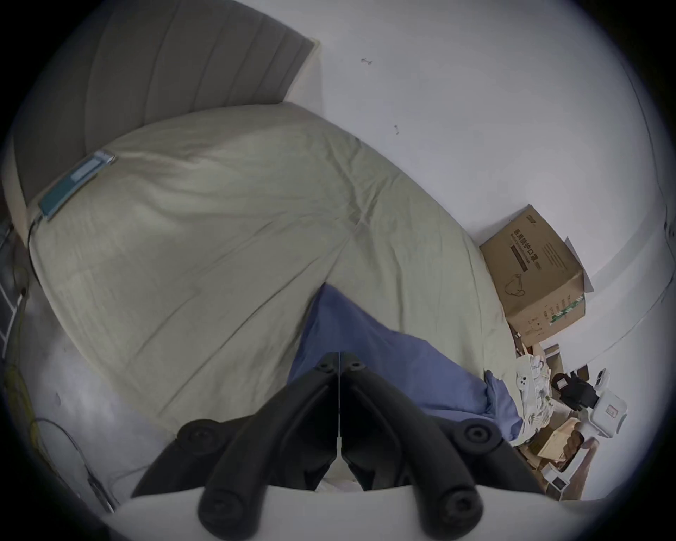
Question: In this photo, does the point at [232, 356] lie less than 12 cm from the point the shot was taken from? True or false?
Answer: False

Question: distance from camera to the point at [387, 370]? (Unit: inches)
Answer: Roughly 9.5 in

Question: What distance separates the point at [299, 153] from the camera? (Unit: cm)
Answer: Roughly 44.3 cm

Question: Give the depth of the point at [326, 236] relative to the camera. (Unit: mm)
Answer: Roughly 319 mm

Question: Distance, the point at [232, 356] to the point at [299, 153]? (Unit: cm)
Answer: Roughly 47.2 cm

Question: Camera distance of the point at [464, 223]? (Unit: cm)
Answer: Roughly 109.7 cm

